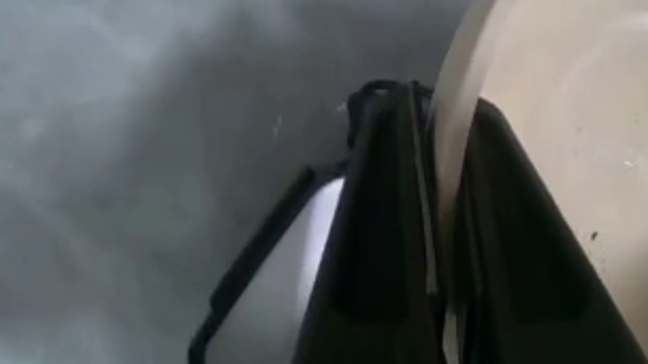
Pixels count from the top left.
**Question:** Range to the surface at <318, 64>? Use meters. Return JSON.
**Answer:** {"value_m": 0.675}

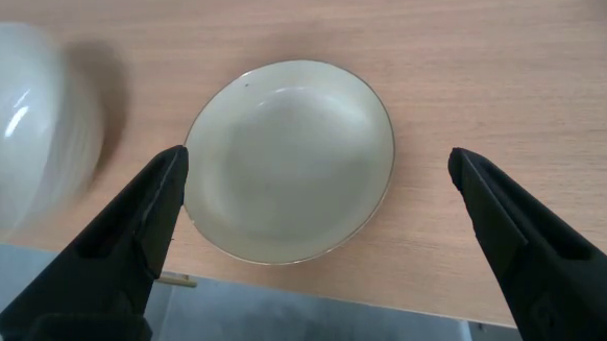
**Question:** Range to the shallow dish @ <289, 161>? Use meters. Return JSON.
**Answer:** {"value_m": 0.255}

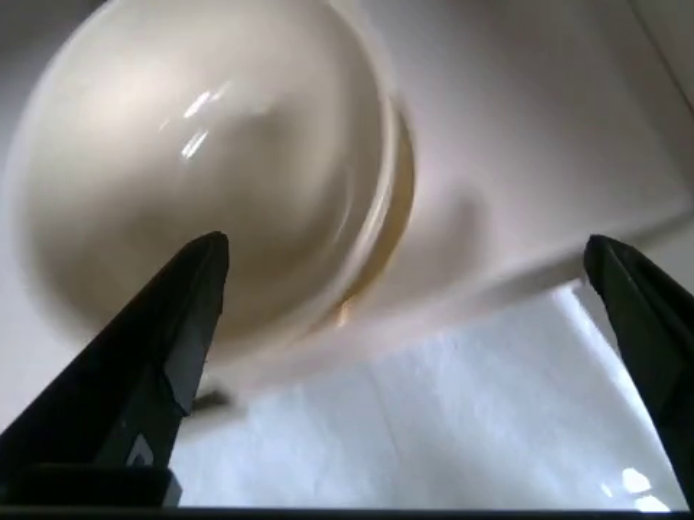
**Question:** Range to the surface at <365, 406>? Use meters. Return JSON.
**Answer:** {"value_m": 0.616}

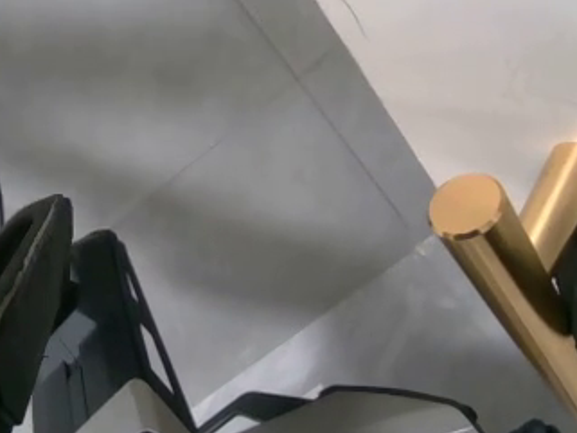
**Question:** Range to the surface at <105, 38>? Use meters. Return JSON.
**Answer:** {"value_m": 0.619}

